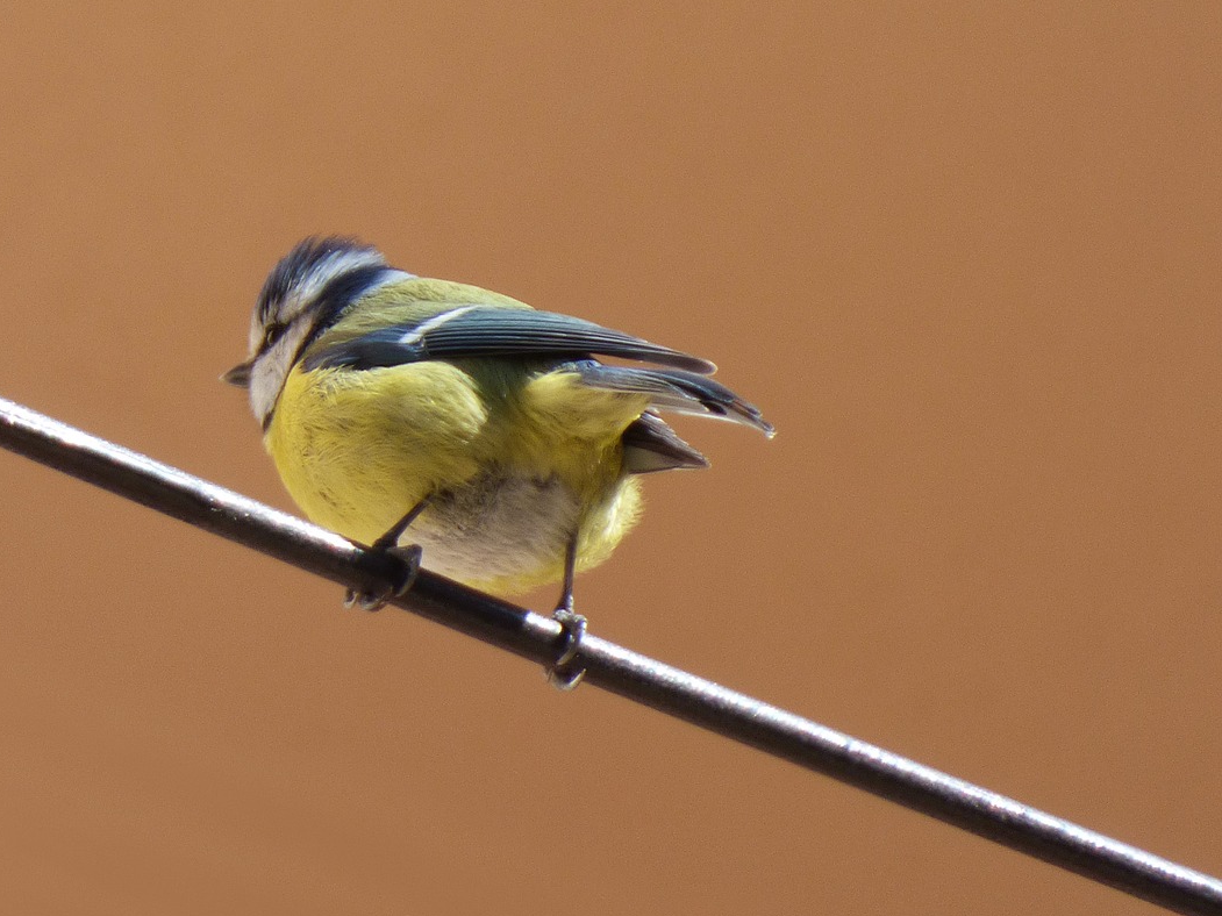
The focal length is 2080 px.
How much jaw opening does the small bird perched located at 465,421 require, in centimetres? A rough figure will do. Around 5 centimetres.
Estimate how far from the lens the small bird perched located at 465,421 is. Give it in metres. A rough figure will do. Around 0.29 metres.
